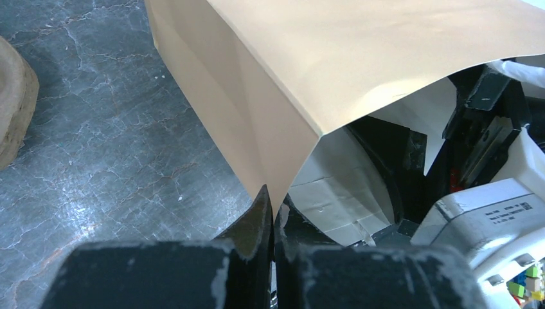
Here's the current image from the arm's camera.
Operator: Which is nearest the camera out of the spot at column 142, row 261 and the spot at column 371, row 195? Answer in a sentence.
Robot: Comparing the spot at column 142, row 261 and the spot at column 371, row 195, the smaller distance from the camera belongs to the spot at column 142, row 261.
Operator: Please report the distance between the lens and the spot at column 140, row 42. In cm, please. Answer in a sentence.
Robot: In camera coordinates, the spot at column 140, row 42 has a depth of 28.6 cm.
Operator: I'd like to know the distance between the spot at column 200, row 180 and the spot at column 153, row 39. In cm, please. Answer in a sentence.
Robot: The straight-line distance between the spot at column 200, row 180 and the spot at column 153, row 39 is 15.9 cm.
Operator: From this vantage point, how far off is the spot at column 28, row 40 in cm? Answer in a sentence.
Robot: The depth of the spot at column 28, row 40 is 24.3 cm.
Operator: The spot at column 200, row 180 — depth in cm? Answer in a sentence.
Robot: Measured from the camera, the spot at column 200, row 180 is 31.6 cm away.
